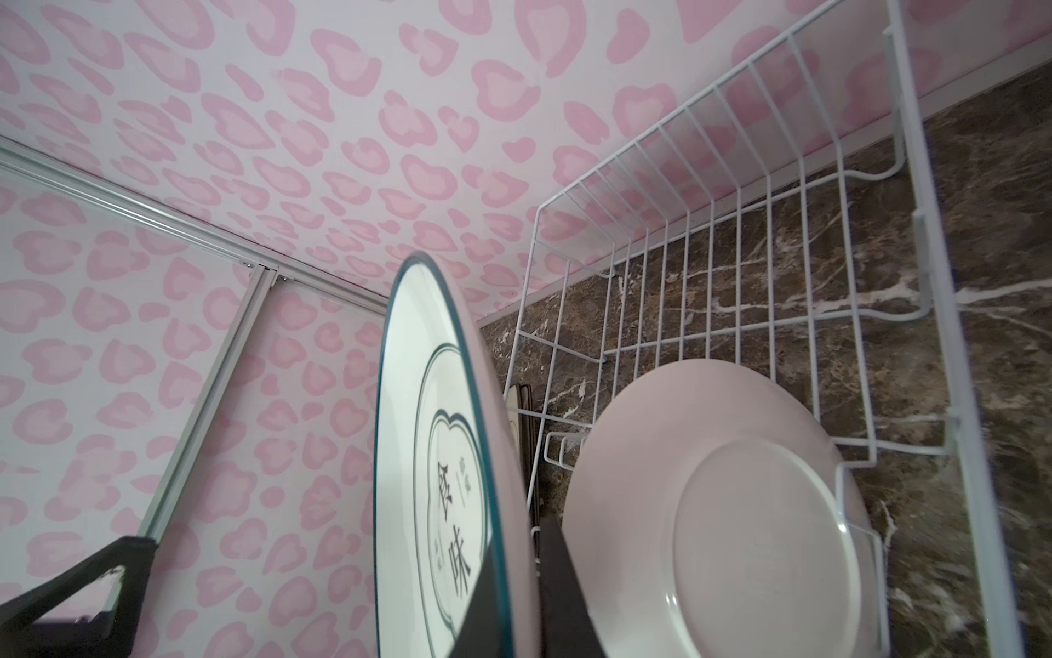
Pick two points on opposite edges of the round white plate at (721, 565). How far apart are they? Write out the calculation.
True size ≈ 14.9 cm
Edges: (565, 508), (835, 508)
Size in the image = 835 − 565 = 270 px
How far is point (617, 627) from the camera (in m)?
0.170
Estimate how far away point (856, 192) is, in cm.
29.4
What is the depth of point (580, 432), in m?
0.449
